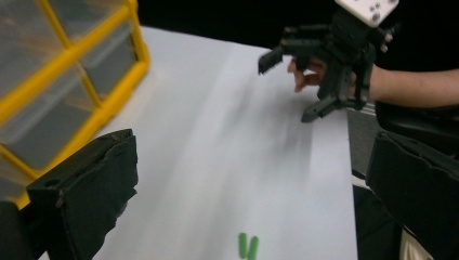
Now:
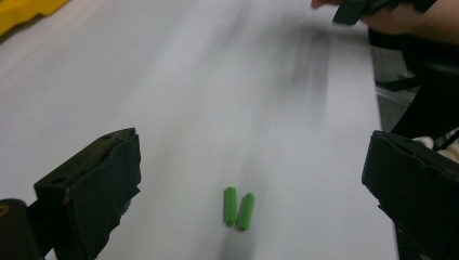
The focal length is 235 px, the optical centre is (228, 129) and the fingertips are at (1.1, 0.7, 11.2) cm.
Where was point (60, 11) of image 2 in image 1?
[124, 110]
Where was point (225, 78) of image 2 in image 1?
[236, 148]
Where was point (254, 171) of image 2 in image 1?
[254, 214]
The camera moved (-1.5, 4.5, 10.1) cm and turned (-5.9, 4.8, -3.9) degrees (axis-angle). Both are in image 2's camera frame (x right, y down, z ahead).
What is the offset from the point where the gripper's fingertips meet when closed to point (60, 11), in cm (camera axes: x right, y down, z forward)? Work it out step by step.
Same point in image 1: (124, 110)
Lens distortion: small
Corrected for the turn = (124, 110) rotated by (5.9, -4.8, 3.9) degrees = (100, 76)
Disparity in y = 76 - 11 = 65 px
Pixels from centre = 76 - 129 = -53 px
Depth = (focal length * move down - pixels from centre * move ahead) / disparity = (235 * 4.5 - (-53) * 10.1) / 65 = (1057.5 - (-535.3)) / 65 = 1592.8 / 65 = 24.5 cm
Right of the camera ≈ -17.7 cm
Down from the camera ≈ -12.4 cm
Offset = (right, down, depth) - fingertips = (-17.7, -12.4, 24.5) - (1.1, 0.7, 11.2) = (-18.8, -13.1, 13.3) cm
Would closing now pinch that exact spot? no
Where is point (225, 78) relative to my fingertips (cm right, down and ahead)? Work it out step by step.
Same point in image 1: (236, 148)
Lens distortion: small
Corrected for the turn = (236, 148) rotated by (5.9, -4.8, 3.9) degrees = (216, 124)
Disparity in y = 124 - 78 = 46 px
Pixels from centre = 124 - 129 = -5 px
Depth = (focal length * move down - pixels from centre * move ahead) / disparity = (235 * 4.5 - (-5) * 10.1) / 46 = (1057.5 - (-50.5)) / 46 = 1108 / 46 = 24.1 cm
Right of the camera = (x - centre x) * depth / focal length = (225 - 228) * 24.1 / 235 = -0.3 cm
Down from the camera = (y - centre y) * depth / focal length = (78 - 129) * 24.1 / 235 = -5.2 cm
Offset = (right, down, depth) - fingertips = (-0.3, -5.2, 24.1) - (1.1, 0.7, 11.2) = (-1.4, -5.9, 12.9) cm
Would closing now pinch that exact spot? no
